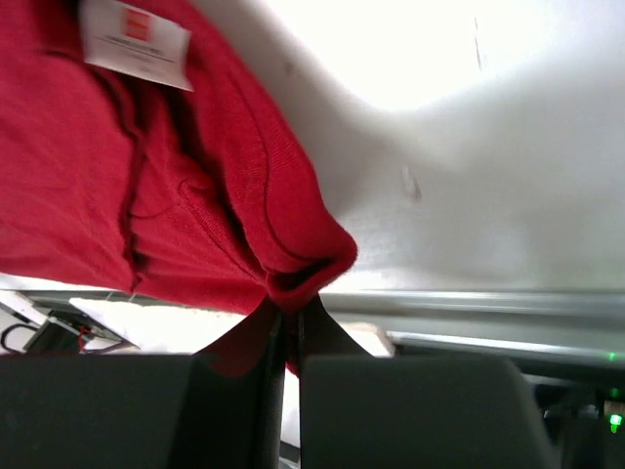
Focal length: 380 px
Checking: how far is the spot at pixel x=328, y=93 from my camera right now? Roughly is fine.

109 millimeters

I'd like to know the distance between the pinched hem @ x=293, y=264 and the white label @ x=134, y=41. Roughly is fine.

77 millimeters

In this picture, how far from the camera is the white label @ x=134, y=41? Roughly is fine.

103 millimeters

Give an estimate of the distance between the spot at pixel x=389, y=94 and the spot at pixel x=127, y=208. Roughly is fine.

118 millimeters

